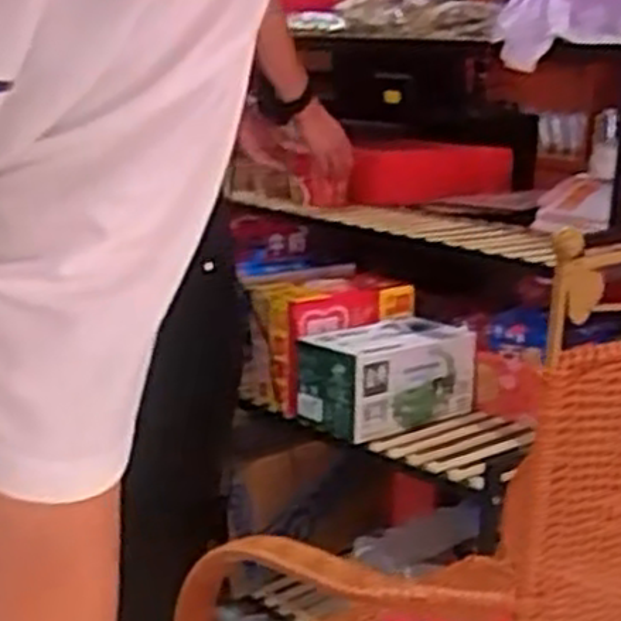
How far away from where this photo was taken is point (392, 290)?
1.781 metres

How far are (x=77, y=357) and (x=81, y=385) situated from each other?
1.2cm

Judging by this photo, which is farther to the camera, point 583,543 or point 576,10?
point 576,10

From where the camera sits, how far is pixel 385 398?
1568 millimetres

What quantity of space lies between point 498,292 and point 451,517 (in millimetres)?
562

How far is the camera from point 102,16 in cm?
28.8

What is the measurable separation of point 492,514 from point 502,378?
0.324m

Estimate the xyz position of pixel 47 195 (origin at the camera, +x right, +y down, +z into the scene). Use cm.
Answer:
(-8.4, -3.6, 33.1)

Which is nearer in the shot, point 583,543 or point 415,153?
point 583,543

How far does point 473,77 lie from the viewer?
2.277 meters

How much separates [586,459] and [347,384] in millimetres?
862

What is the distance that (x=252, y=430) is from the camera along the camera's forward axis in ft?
5.649

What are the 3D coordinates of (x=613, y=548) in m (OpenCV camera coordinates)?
(0.240, 0.189, 0.753)

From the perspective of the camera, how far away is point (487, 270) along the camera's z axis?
208.5 cm

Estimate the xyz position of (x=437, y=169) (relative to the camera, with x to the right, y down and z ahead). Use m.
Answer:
(0.292, -0.320, 2.259)

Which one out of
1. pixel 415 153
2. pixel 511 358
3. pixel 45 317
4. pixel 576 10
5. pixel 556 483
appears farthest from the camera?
pixel 415 153

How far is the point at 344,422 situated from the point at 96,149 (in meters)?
1.262

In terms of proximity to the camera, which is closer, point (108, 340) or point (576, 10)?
point (108, 340)

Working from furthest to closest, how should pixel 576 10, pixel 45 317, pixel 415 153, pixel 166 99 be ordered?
pixel 415 153 → pixel 576 10 → pixel 45 317 → pixel 166 99

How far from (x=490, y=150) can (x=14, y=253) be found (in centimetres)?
195.9

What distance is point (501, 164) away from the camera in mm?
2187

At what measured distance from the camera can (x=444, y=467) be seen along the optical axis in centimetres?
146.9

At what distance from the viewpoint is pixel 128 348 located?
0.359m
